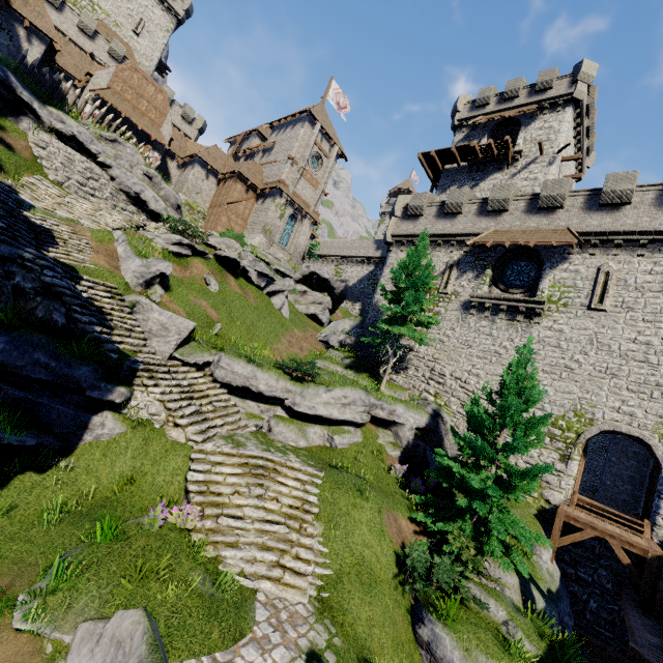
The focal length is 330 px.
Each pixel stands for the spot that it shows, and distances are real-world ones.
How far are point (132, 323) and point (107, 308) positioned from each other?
98 centimetres

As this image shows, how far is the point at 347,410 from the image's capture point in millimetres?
14438

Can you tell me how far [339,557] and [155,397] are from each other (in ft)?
23.6

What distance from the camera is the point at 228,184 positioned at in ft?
110

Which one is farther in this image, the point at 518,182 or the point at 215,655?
the point at 518,182

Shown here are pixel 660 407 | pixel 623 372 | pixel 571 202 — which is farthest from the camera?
pixel 571 202

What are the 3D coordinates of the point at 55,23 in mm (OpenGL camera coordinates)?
(-28446, 31755, -34156)

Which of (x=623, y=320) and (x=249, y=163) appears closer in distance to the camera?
(x=623, y=320)

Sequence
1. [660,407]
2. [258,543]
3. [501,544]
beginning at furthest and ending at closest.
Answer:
[660,407], [501,544], [258,543]

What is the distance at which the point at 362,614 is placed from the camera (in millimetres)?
7891

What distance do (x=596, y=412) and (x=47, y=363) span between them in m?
22.1

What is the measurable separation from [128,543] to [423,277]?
61.1ft

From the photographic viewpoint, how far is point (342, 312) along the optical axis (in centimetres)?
4228

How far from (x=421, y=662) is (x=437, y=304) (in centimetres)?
1870

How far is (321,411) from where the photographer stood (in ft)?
45.8

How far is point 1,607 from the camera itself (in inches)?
202

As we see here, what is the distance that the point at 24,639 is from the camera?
5.07 meters

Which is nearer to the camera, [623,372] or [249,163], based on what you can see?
[623,372]

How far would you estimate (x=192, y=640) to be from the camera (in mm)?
5820

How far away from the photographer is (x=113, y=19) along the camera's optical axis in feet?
137

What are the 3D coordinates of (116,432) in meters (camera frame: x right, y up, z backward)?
(-6.18, -2.90, -9.53)

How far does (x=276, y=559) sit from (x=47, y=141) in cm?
2398

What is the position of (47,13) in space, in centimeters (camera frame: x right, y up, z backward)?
(-2063, 2303, -2405)
